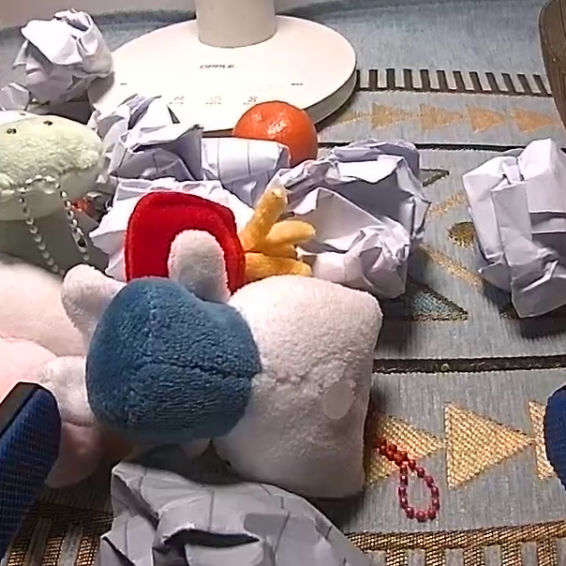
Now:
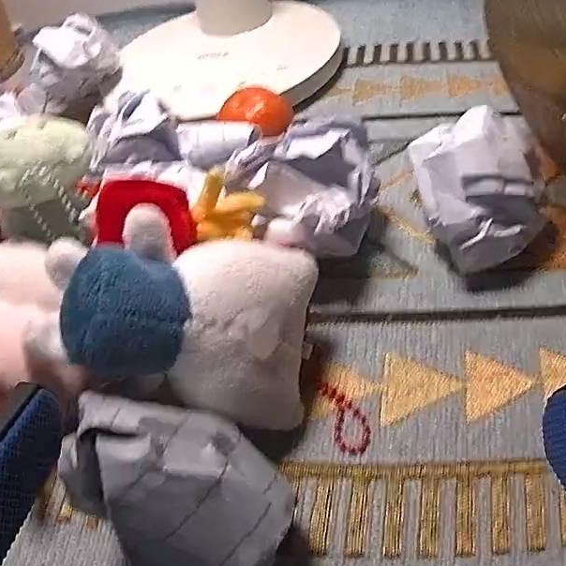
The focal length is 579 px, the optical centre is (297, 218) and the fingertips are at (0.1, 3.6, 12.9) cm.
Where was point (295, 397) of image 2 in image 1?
[359, 460]
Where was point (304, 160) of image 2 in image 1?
[359, 185]
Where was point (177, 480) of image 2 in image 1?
out of view
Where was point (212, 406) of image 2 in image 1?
[276, 477]
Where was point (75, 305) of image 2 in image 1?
[114, 352]
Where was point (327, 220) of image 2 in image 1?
[389, 256]
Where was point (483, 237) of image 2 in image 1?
[547, 279]
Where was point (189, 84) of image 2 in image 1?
[193, 96]
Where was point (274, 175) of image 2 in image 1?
[325, 201]
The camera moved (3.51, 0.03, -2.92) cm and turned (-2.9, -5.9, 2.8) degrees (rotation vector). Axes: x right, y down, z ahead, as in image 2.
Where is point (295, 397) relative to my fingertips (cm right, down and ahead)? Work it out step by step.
Same point in image 1: (359, 460)
Lens distortion: noticeable, but triangulation still works here
Corrected for the turn = (359, 460) rotated by (2.9, 5.9, -2.8) degrees = (429, 425)
Parallax in x = 429 − 295 = 134 px
Pixels from centre = 429 − 297 = 132 px
Depth = (focal length × move right − pixels from centre × move ahead) / parallax = (579 × 3.51 − 132 × (-2.92)) / 134 = (2032.29 − (-385.44)) / 134 = 2417.73 / 134 = 18.0 cm
Right of the camera ≈ -0.1 cm
Down from the camera ≈ 5.8 cm
Offset = (right, down, depth) − fingertips = (-0.1, 5.8, 18.0) − (0.1, 3.6, 12.9) = (-0.2, 2.2, 5.1) cm
Between the fingers? no
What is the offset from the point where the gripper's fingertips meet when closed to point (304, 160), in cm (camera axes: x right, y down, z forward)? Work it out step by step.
Same point in image 1: (359, 185)
Lens distortion: small
Corrected for the turn = (359, 185) rotated by (2.9, 5.9, -2.8) degrees = (418, 150)
Parallax in x = 418 − 304 = 114 px
Pixels from centre = 418 − 297 = 121 px
Depth = (focal length × move right − pixels from centre × move ahead) / parallax = (579 × 3.51 − 121 × (-2.92)) / 114 = (2032.29 − (-353.32)) / 114 = 2385.61 / 114 = 20.9 cm
Right of the camera = (x − centre x) × depth / focal length = (304 − 297) × 20.9 / 579 = 0.3 cm
Down from the camera = (y − centre y) × depth / focal length = (160 − 218) × 20.9 / 579 = -2.1 cm
Offset = (right, down, depth) − fingertips = (0.3, -2.1, 20.9) − (0.1, 3.6, 12.9) = (0.2, -5.7, 8.0) cm
Between the fingers? no
